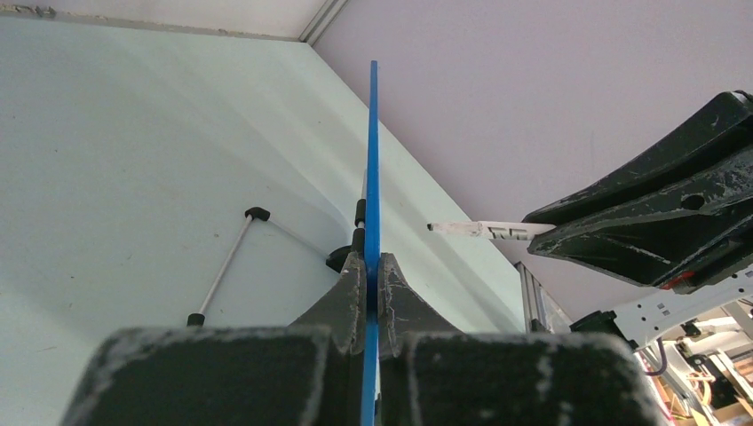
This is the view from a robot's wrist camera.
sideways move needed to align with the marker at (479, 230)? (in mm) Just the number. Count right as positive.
60
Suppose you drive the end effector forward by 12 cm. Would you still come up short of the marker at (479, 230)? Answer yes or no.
no
